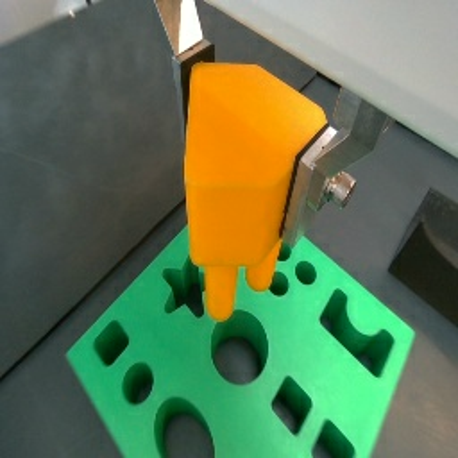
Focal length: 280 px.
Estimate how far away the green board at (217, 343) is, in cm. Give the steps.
Actual size ≈ 30.5 cm
Opposite edges: (76, 343), (410, 343)
Size in the image = 410 − 76 = 334 px
Distance = focal length × actual size / size in the image = 280 × 30.5 / 334 = 25.6 cm
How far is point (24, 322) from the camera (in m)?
0.285
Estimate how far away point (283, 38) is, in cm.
7.8
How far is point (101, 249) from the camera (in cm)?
32.9
